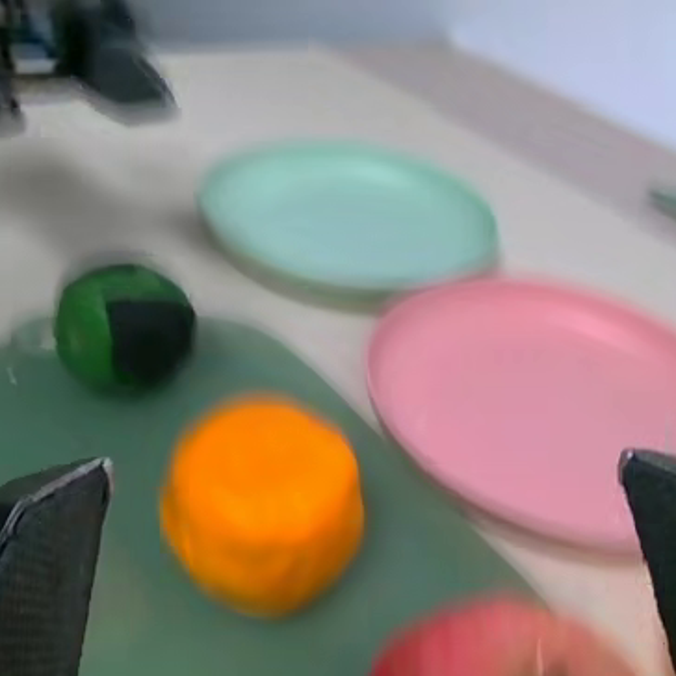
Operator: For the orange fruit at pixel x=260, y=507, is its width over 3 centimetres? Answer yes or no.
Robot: yes
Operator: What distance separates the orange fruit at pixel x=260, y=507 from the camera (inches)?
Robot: 9.0 inches
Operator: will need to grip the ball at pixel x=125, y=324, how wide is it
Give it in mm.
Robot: 60 millimetres
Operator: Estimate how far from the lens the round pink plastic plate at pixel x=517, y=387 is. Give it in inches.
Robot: 14.8 inches
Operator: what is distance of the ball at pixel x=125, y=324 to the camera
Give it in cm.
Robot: 30.5 centimetres
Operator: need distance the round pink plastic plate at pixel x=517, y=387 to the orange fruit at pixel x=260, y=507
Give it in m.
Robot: 0.199 metres
